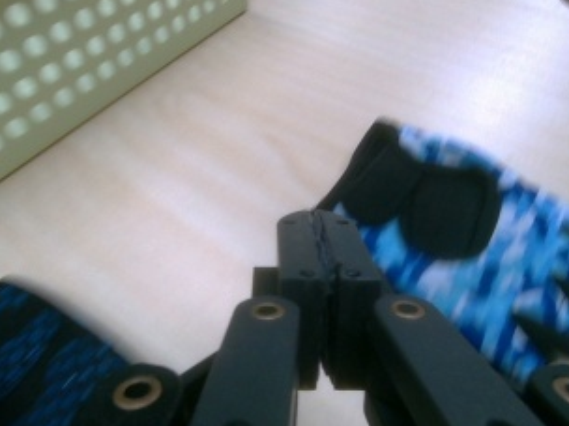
The picture puts the point at (281, 288) at a depth of 77 mm.
The distance between the lens and the point at (553, 354) is 145 mm.
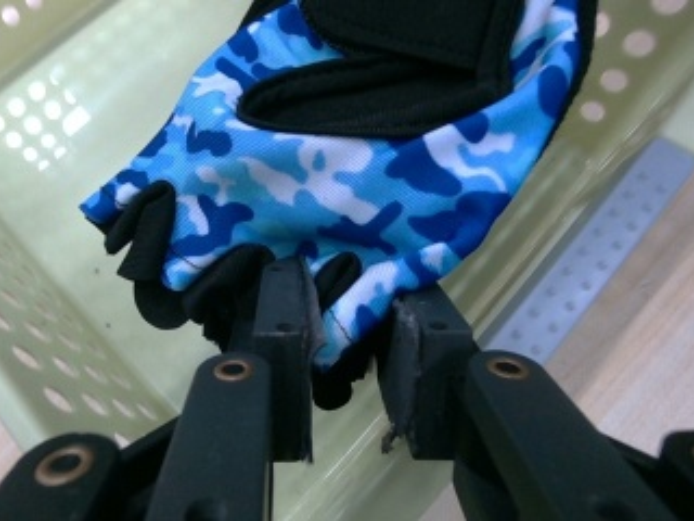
The picture puts the point at (517, 218) at a depth of 197 mm.
The distance between the lens and the point at (335, 394) is 91 mm.
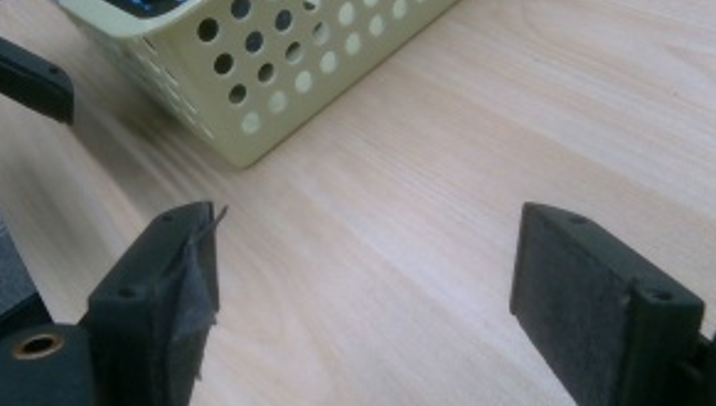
The picture puts the point at (653, 126) at a depth of 208 mm.
The distance between the lens and the point at (640, 134) is 207 mm.
